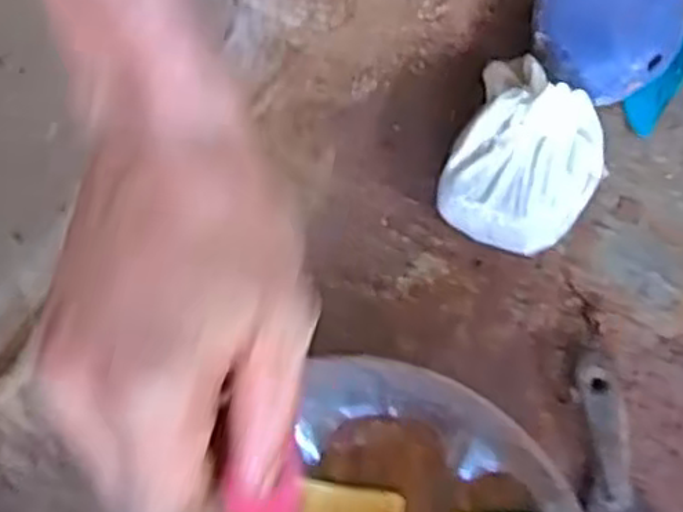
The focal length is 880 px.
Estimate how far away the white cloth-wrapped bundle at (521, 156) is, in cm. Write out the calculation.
Opposite edges: (538, 61), (464, 237)
True size ≈ 12.8 cm
Apparent size = sqrt((538 - 464)^2 + (237 - 61)^2) = 191 px
Depth = focal length * true size / apparent size = 880 * 12.8 / 191 = 59.0 cm
